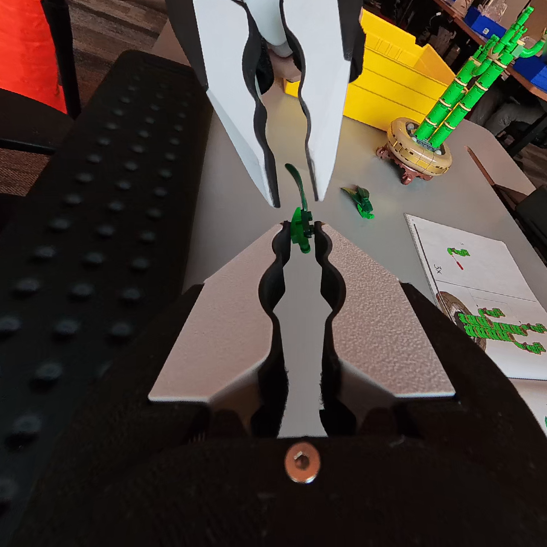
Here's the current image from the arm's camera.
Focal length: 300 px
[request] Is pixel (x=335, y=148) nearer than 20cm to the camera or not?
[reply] yes
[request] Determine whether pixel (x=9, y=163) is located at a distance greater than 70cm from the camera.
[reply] yes
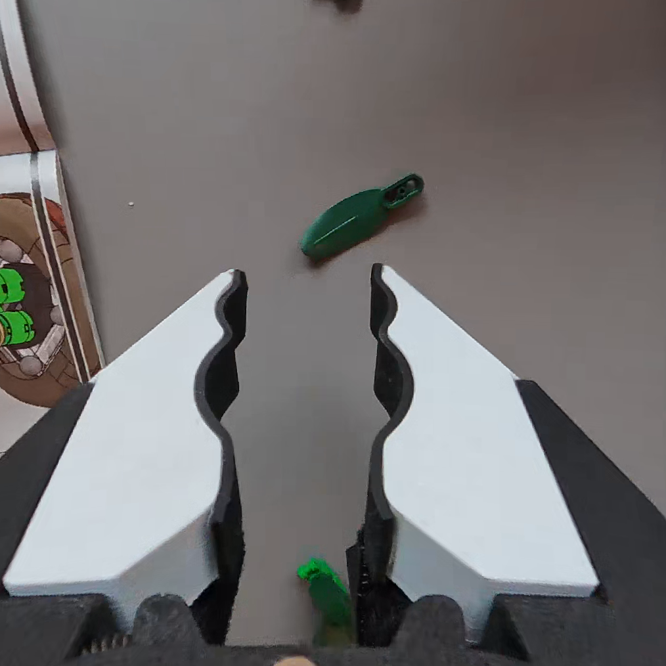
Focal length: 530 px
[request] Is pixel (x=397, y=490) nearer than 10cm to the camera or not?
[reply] yes
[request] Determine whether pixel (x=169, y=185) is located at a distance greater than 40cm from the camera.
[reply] no
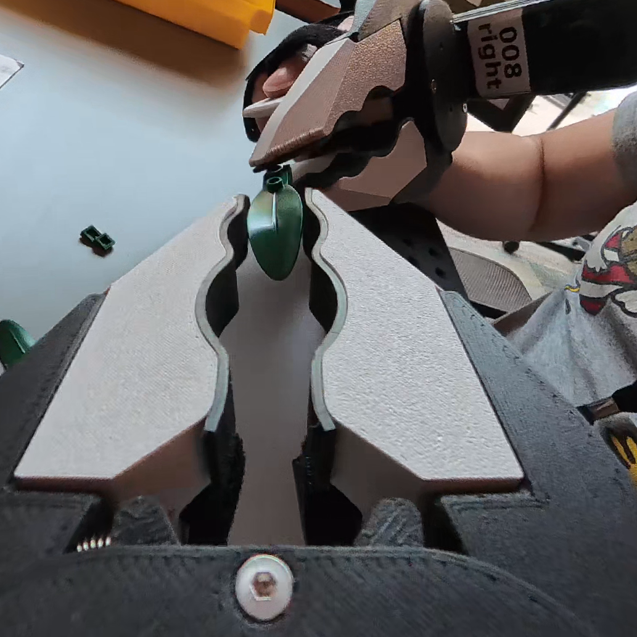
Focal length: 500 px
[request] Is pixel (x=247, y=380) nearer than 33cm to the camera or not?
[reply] yes
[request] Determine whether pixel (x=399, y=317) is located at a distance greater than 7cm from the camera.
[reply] yes
